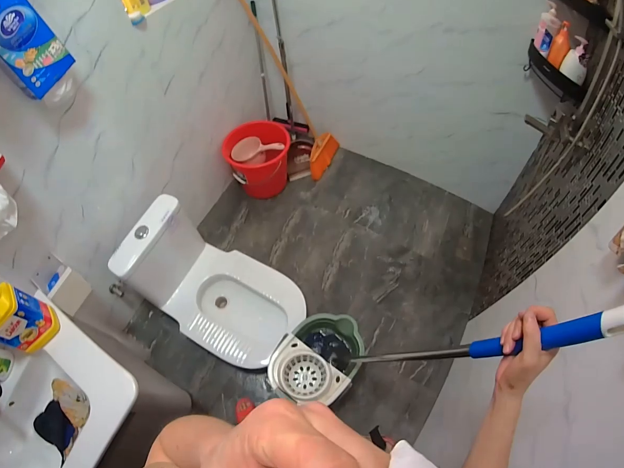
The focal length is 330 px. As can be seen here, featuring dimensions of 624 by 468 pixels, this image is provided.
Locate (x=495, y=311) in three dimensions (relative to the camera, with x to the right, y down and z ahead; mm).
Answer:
(741, 289, 1112)

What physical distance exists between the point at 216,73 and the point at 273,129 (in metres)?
0.40

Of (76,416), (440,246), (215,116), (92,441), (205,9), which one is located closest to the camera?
(92,441)

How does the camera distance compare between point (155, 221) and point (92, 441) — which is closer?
point (92, 441)

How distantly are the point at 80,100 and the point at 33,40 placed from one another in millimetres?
306

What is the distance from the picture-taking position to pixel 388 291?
149.0 centimetres

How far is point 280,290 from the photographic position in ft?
4.41

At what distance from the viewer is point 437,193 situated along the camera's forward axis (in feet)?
5.69

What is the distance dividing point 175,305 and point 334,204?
0.94 meters

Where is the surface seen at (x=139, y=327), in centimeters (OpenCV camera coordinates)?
(-83.3, 46.4, 138.3)

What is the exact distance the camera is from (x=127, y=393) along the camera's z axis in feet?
1.79

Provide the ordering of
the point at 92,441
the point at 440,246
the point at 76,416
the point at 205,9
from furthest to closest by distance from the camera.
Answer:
the point at 440,246
the point at 205,9
the point at 76,416
the point at 92,441

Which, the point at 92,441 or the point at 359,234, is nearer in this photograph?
the point at 92,441

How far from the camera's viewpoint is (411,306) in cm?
145.1

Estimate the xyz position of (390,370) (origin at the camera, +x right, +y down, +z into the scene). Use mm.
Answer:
(362, 582, 1295)

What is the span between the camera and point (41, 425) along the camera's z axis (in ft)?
1.77

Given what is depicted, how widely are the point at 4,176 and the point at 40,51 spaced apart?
0.37 metres

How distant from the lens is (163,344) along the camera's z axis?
4.578 ft

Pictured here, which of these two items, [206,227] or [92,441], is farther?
[206,227]

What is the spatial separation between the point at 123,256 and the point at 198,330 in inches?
18.48

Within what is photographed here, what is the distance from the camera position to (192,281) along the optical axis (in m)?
1.33

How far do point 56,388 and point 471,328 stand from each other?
5.166ft

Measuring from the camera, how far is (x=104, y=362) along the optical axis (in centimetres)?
59.0
